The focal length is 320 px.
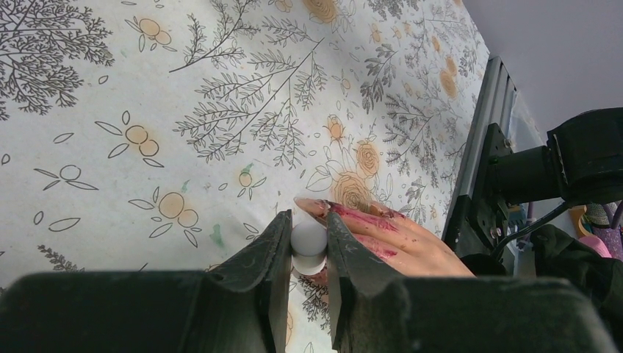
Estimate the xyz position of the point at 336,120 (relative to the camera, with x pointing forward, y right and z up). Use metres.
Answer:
(0.243, 0.018, 0.046)

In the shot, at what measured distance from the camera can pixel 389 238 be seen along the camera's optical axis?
0.203 meters

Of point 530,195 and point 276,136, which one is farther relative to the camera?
point 530,195

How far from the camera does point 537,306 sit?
0.103 feet

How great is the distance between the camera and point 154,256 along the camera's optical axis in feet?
0.458

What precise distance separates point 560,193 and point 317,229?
33.5cm

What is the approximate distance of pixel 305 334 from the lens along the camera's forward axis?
0.589 feet

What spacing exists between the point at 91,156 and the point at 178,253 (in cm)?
5.6

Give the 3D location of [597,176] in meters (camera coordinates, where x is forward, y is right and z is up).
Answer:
(0.292, 0.266, 0.004)

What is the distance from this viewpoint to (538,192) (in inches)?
13.93

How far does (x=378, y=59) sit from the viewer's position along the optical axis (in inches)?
12.05

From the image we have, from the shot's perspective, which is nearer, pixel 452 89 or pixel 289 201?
pixel 289 201

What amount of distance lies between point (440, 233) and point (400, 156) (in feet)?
0.278

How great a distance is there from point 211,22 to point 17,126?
11.5 cm

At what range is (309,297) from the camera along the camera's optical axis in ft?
0.615

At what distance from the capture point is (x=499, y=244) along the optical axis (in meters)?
0.325

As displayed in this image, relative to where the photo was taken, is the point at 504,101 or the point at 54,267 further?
the point at 504,101

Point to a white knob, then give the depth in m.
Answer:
[308,240], 0.125 m
